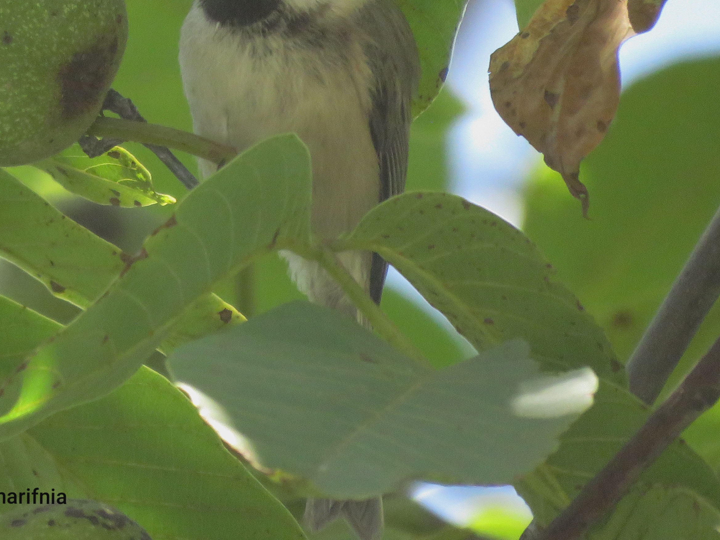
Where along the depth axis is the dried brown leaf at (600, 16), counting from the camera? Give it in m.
Close to 0.308 m.
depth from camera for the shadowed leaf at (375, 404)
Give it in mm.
239 mm, roughly.
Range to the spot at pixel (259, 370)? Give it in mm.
I'd say 241 mm.
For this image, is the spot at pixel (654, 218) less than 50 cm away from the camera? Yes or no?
yes
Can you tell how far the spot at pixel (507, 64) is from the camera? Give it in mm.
I'd estimate 311 mm.
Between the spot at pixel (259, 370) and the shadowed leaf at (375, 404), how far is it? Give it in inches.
Around 0.7 in.
